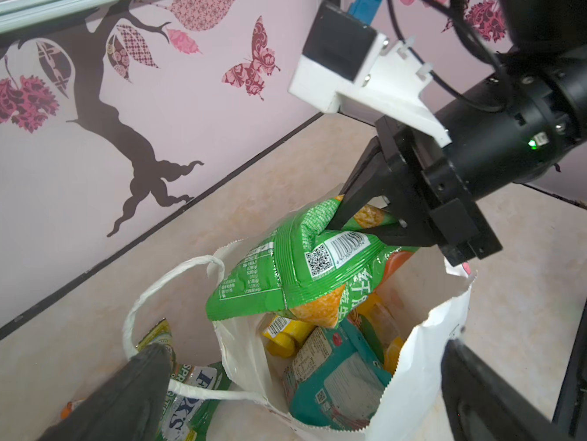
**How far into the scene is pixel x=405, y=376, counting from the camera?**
0.208 m

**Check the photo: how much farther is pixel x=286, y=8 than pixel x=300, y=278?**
0.533 m

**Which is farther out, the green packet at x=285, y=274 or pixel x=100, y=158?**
pixel x=100, y=158

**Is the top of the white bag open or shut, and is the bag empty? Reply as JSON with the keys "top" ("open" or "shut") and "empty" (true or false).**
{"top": "open", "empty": false}

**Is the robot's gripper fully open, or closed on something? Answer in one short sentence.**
It is closed on a green packet.

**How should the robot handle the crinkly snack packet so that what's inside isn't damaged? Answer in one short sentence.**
Grip it lightly by an edge and lower it gently, so the contents don't get crushed.

